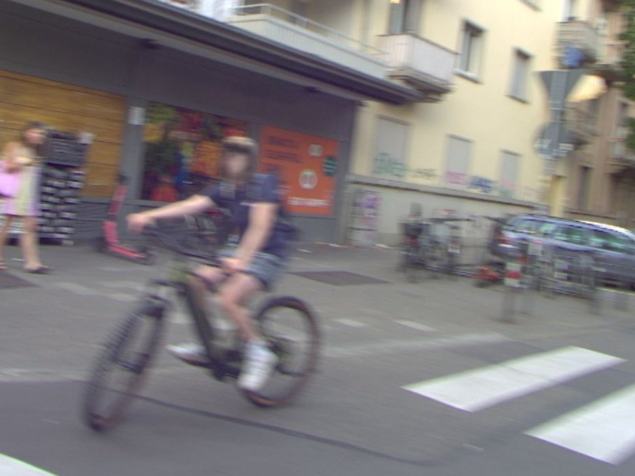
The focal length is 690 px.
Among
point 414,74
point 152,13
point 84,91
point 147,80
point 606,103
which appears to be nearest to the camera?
point 152,13

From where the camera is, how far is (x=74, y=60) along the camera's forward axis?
1057 cm

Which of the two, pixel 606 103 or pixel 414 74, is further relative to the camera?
pixel 606 103

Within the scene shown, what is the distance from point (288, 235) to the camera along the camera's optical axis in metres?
4.34

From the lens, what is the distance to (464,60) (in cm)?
2184

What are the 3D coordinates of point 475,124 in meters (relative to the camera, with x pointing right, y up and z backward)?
(4.95, 3.53, -22.44)

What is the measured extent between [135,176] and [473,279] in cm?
682

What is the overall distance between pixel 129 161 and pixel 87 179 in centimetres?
92

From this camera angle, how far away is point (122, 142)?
1156 cm

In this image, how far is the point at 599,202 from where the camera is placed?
33054 millimetres

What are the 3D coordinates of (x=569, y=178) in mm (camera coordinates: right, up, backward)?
(10228, 2431, -29610)

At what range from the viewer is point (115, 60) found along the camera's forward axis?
1117cm

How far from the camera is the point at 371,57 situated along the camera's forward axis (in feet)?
51.5

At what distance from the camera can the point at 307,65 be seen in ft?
41.3

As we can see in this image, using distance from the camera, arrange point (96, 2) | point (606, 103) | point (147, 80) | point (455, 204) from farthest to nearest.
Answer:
point (606, 103) > point (455, 204) > point (147, 80) > point (96, 2)

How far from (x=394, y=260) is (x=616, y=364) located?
730 cm

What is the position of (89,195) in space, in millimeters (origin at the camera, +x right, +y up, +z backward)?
(-3858, 679, -11209)

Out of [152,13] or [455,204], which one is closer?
[152,13]

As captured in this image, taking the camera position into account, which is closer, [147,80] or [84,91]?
[84,91]

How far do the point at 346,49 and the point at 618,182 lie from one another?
24.7m

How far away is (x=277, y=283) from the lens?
433 centimetres

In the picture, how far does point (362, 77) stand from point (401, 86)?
126cm

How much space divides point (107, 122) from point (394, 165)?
9535 millimetres
